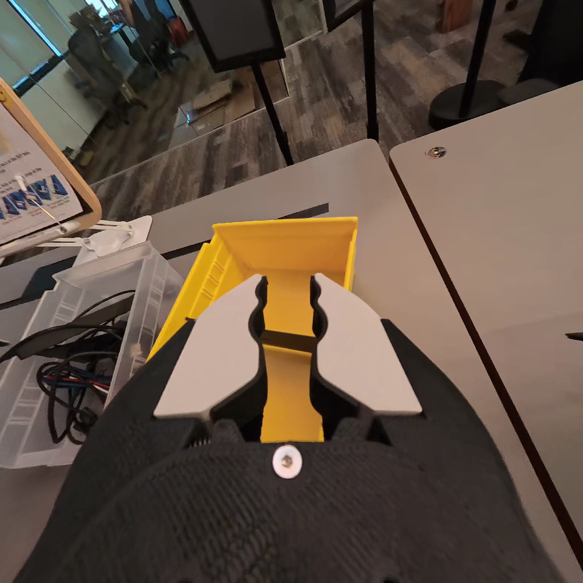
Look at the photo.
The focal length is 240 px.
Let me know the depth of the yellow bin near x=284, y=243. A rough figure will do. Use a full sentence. Looking through the camera, the yellow bin near x=284, y=243 is about 14 inches away.
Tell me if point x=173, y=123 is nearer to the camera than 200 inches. yep
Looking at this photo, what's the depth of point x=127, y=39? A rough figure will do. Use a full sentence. The estimated depth of point x=127, y=39 from the camera is 160 inches.
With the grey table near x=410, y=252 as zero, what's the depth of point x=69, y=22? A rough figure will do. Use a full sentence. The additional distance from the camera to point x=69, y=22, beyond the grey table near x=410, y=252, is 144 inches.
